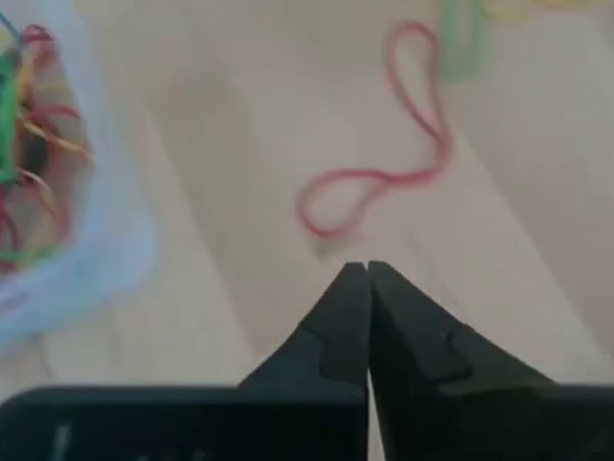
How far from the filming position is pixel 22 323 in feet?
0.815

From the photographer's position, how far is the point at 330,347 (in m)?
0.069

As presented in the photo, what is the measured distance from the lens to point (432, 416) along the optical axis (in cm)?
6.4

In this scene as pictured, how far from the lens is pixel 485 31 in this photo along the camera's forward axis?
0.261 metres

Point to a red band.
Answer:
(408, 178)

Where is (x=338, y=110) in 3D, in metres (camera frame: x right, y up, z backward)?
(0.017, 0.064, -0.259)

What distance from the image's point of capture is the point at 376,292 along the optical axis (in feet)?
0.298

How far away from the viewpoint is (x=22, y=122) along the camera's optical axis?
0.801ft

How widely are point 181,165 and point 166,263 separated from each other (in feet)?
0.174

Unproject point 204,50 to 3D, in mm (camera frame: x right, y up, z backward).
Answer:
(-58, 102, -279)

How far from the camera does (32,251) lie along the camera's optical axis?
0.812 ft

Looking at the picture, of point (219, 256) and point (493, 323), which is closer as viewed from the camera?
point (493, 323)

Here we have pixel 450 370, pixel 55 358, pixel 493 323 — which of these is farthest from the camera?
pixel 55 358

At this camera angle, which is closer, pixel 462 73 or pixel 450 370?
pixel 450 370

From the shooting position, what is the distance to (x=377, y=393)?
9.1 centimetres

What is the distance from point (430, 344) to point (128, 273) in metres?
0.208

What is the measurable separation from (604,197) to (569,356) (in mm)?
78

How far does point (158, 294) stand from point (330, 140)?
0.115 meters
